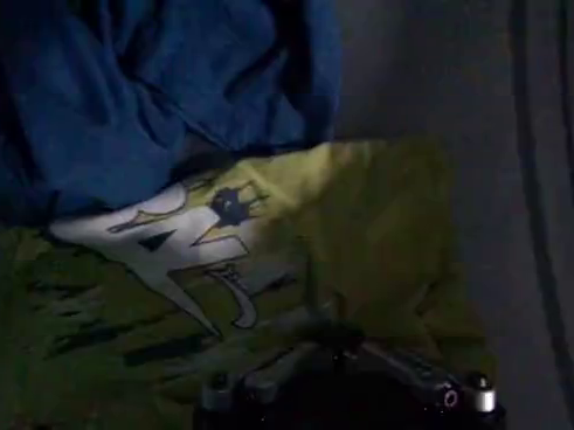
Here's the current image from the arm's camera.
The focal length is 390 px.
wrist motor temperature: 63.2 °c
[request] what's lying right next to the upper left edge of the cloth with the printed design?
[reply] a crumpled blue cloth is lying right next to it.
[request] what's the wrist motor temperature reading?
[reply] 63.2 °c
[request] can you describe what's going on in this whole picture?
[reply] it's a dim view of a crumpled blue cloth and a yellow-green cloth with a white and dark print, both on a dark grey surface with darker stripes. a black gripper with metallic-looking parts shows at the bottom edge, and a patch of light falls on part of the print.
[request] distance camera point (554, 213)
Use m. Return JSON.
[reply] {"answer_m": 0.169}
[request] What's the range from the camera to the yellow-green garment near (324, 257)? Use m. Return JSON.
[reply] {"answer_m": 0.169}
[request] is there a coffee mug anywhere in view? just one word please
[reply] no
